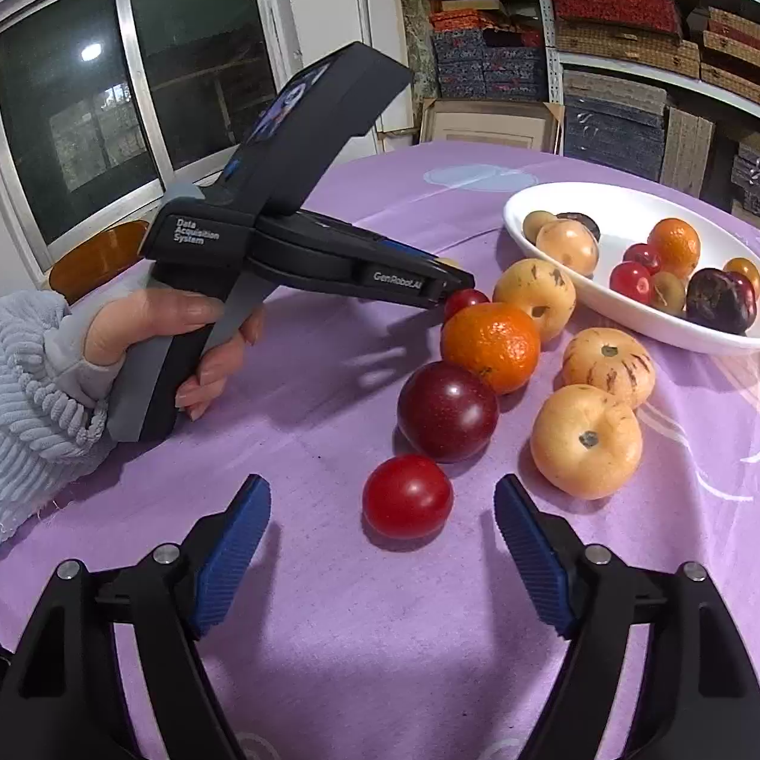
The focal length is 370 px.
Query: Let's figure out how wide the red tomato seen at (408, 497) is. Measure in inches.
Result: 1.3
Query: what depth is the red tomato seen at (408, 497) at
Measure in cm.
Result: 11.8
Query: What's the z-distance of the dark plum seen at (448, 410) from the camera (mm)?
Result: 133
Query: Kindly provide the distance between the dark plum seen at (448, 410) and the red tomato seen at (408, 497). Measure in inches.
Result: 1.4
